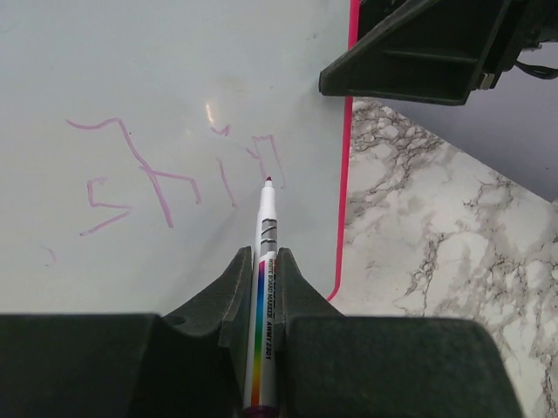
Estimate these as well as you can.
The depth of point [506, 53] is 6.9 inches.
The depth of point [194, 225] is 8.7 inches.
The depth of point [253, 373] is 3.4 inches.
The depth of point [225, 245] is 9.5 inches.
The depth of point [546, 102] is 17.1 inches.
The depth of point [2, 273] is 7.4 inches.
